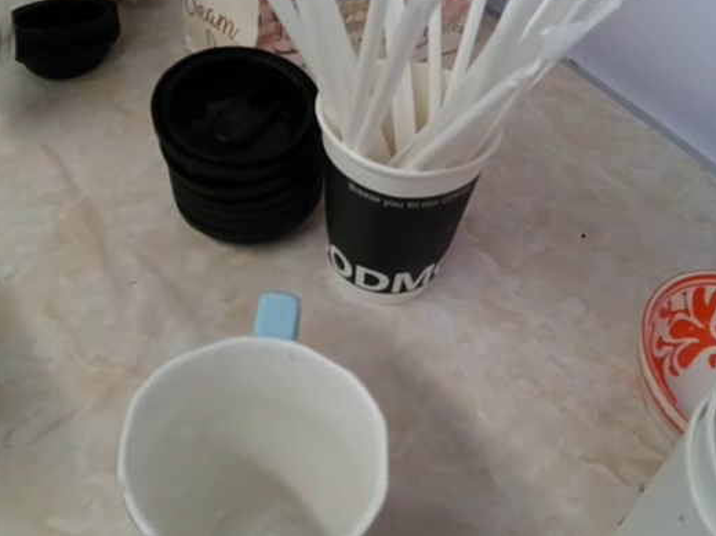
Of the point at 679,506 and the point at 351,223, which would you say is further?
the point at 351,223

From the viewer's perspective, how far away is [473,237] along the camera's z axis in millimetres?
430

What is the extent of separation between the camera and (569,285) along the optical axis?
1.353 ft

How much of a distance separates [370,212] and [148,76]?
27.4cm

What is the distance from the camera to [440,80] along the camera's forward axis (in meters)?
0.346

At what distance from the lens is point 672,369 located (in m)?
0.356

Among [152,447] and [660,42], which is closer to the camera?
[152,447]

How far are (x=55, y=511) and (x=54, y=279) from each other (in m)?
0.140

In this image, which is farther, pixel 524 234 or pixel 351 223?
pixel 524 234

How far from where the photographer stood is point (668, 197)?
1.569 ft

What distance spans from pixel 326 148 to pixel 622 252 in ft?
0.720

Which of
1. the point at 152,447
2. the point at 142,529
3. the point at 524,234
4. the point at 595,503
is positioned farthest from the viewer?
the point at 524,234

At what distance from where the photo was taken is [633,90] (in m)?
0.579

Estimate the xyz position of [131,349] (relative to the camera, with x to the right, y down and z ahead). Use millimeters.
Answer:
(-117, 42, 353)

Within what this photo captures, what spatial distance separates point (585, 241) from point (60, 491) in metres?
0.337

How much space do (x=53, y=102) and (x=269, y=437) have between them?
348 millimetres

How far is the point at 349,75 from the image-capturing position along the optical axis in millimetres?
292

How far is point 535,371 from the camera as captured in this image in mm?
369

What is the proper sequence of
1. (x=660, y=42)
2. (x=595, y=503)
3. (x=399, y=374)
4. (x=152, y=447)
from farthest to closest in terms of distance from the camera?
(x=660, y=42) → (x=399, y=374) → (x=595, y=503) → (x=152, y=447)

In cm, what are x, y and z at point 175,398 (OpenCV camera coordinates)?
(-5.9, 4.3, 22.3)

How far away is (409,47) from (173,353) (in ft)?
0.668

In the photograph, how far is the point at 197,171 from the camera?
0.346 metres

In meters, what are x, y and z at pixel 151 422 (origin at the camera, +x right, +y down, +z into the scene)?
(-0.065, 0.049, 0.214)
